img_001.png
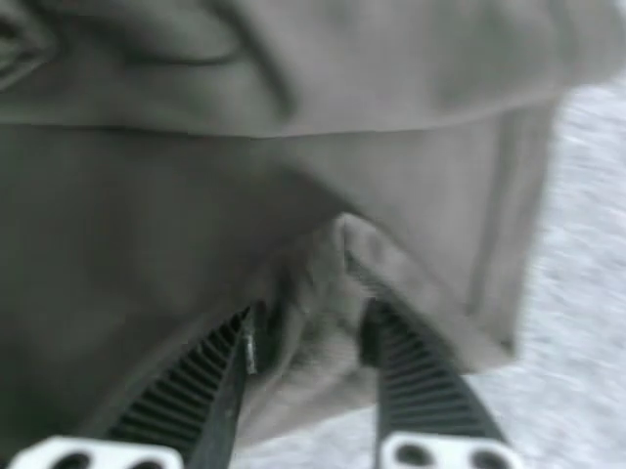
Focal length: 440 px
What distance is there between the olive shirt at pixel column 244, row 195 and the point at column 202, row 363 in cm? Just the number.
6.4
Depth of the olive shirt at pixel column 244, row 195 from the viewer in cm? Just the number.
14.8
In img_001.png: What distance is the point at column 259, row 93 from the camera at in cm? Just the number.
15.0
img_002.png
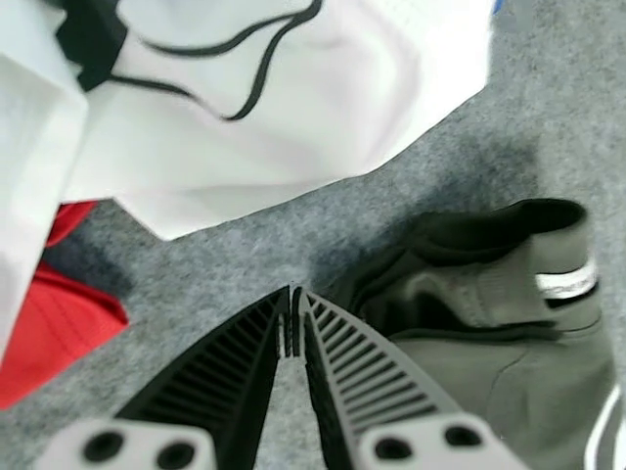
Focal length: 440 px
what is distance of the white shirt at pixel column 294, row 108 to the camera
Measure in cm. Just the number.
12.5
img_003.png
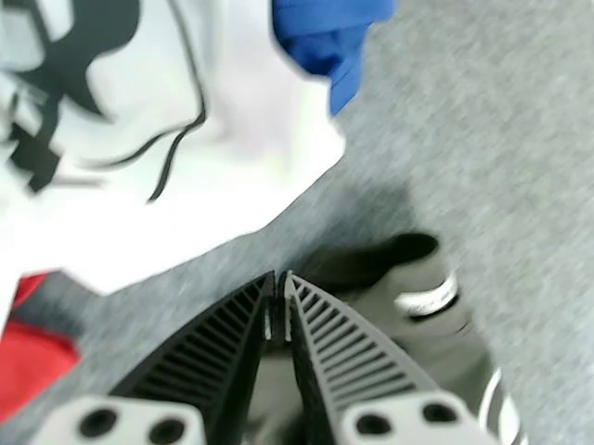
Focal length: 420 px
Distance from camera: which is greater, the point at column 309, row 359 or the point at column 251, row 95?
point at column 251, row 95
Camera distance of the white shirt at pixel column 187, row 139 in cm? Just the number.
16.1
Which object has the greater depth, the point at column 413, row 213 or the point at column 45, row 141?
point at column 413, row 213
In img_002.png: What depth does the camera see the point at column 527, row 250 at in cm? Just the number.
14.1
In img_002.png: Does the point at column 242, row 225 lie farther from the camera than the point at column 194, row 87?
yep
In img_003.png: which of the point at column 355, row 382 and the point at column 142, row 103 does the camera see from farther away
point at column 142, row 103
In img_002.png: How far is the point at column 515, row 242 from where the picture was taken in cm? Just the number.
16.9
